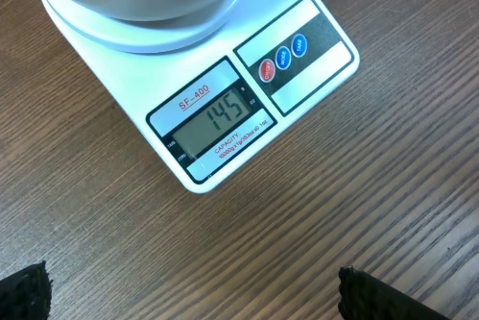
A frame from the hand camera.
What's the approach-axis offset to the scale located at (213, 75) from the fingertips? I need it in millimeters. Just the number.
137
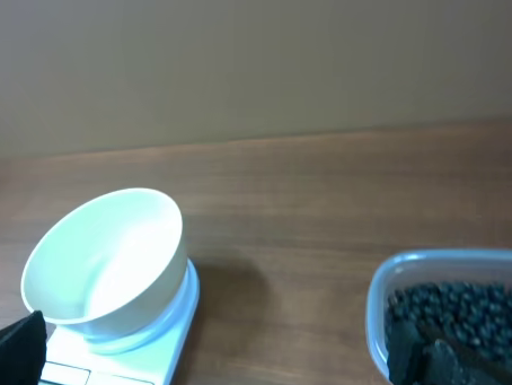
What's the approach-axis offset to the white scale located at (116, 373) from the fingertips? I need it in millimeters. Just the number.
173
